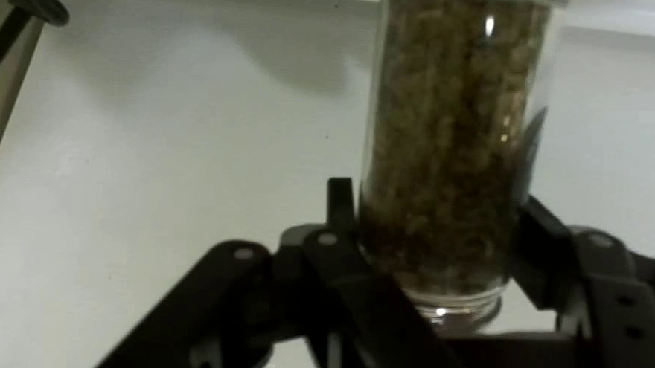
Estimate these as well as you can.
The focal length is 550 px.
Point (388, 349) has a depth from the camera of 8.5 cm.
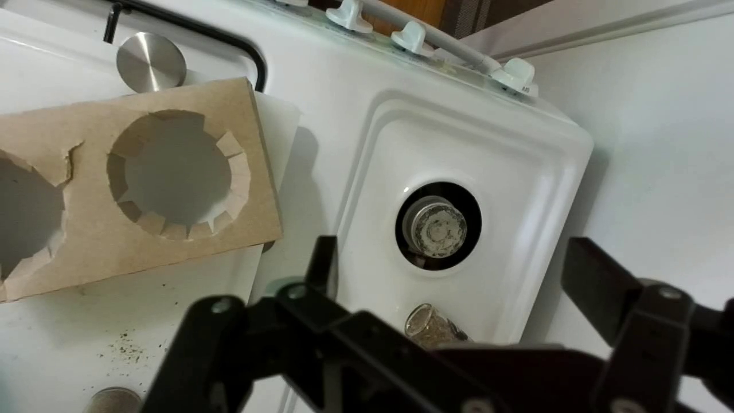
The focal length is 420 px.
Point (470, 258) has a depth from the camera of 48.1 cm.
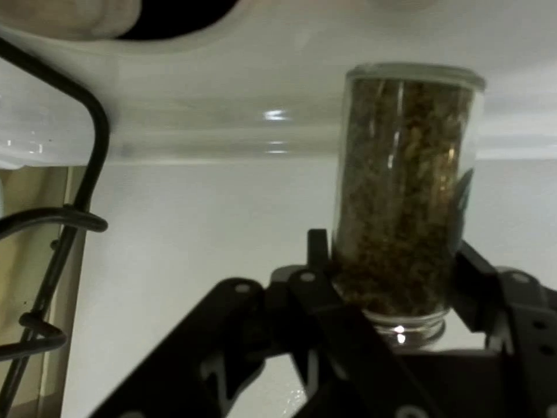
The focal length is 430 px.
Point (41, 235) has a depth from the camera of 36.0 cm.
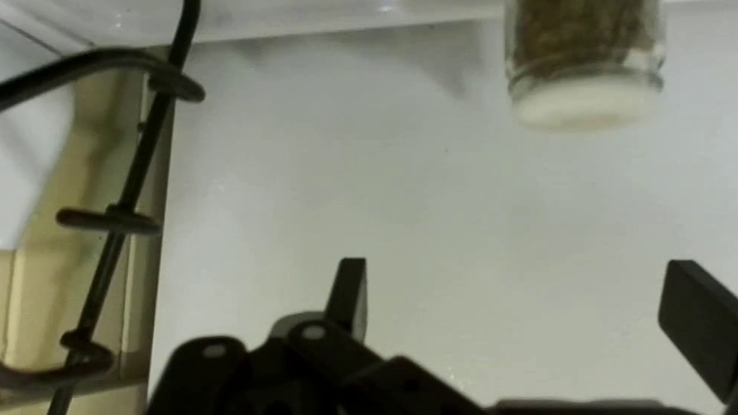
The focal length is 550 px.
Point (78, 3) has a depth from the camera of 25.4 cm.
